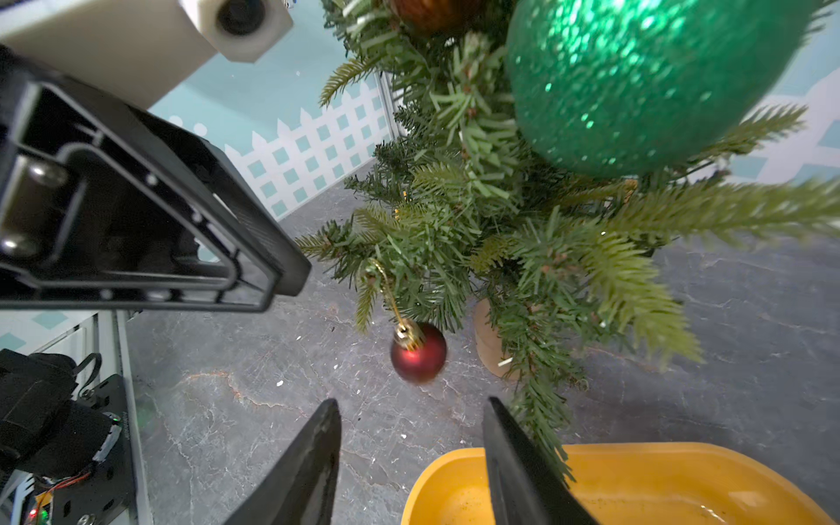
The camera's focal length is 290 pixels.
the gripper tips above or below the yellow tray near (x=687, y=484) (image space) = above
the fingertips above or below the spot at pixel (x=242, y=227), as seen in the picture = below
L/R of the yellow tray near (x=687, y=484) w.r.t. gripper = right
